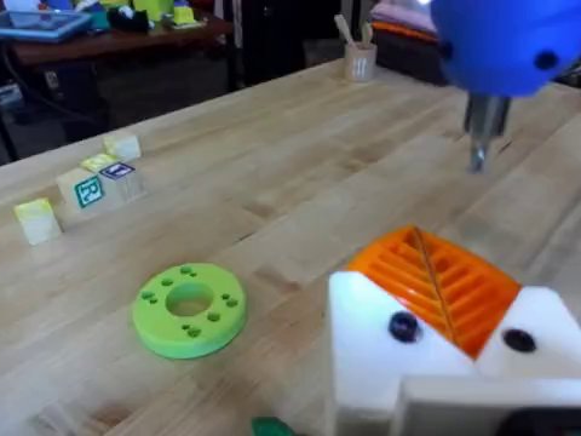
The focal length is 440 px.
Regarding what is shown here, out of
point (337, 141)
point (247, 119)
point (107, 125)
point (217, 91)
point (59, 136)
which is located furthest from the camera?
point (217, 91)

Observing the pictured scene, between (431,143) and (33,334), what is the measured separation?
1.764 feet

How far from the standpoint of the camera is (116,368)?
1.104 ft

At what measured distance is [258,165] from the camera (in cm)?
58.2

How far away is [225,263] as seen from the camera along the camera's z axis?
43.0 cm

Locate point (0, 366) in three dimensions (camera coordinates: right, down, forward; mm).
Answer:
(-217, 111, 338)

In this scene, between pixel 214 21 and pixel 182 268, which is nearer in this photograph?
pixel 182 268

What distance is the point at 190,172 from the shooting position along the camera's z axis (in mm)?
563

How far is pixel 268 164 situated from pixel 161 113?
2400mm

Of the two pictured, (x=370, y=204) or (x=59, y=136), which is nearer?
(x=370, y=204)

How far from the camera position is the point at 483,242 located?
0.460 metres

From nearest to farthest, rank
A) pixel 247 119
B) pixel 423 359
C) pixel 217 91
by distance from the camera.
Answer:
pixel 423 359
pixel 247 119
pixel 217 91

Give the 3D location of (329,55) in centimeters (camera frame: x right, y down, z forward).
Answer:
(21.0, -86.3, 234.1)

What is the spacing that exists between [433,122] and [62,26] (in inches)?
47.42

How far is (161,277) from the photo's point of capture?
0.385 m

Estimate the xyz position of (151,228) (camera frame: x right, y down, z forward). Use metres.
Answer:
(-0.146, 0.011, 0.472)

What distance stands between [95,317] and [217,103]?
458 mm

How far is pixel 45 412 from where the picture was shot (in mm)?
308

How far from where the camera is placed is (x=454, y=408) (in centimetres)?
8.1

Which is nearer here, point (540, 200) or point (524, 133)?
point (540, 200)

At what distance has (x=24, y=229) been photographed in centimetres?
43.8

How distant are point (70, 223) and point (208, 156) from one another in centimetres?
19.3

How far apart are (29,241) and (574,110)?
2.751 feet
